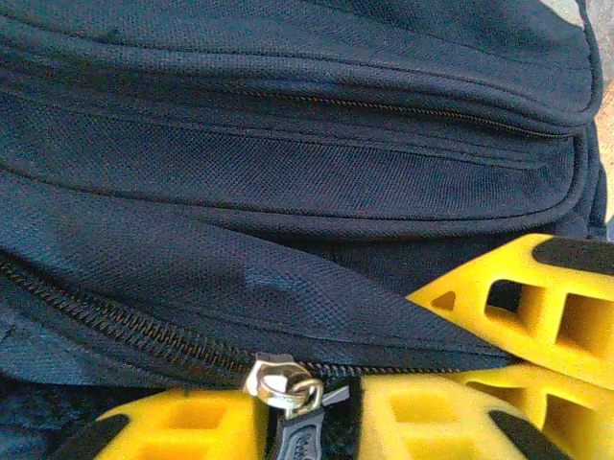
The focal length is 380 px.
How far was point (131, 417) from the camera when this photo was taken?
0.07 meters

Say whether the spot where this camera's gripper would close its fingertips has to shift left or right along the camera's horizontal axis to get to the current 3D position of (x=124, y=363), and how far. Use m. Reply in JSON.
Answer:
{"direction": "left", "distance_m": 0.035}

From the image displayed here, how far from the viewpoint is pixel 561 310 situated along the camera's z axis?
0.236 ft

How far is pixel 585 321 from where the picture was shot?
7.4 centimetres

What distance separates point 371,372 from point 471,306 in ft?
0.09

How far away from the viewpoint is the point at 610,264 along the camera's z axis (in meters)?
0.07

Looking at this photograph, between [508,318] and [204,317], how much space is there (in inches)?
2.58

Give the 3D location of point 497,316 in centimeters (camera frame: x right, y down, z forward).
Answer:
(4.3, 1.9, 8.2)

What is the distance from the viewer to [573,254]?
0.07 m

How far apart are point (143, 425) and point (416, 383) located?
5.0 cm

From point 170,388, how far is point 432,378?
0.171 feet

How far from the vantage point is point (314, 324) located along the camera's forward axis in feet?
0.25

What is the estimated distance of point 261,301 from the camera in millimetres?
78

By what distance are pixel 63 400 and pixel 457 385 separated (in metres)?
0.08

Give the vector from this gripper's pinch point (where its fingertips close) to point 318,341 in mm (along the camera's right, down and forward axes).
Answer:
(2, -12, -17)

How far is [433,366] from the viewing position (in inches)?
3.09

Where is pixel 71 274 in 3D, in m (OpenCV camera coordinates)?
(-0.045, 0.008, 0.073)

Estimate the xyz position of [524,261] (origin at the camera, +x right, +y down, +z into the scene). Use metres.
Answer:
(0.046, 0.006, 0.078)

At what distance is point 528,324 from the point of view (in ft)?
0.26

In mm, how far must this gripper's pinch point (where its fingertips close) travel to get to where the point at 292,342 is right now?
21

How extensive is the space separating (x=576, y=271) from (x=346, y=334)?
45 millimetres
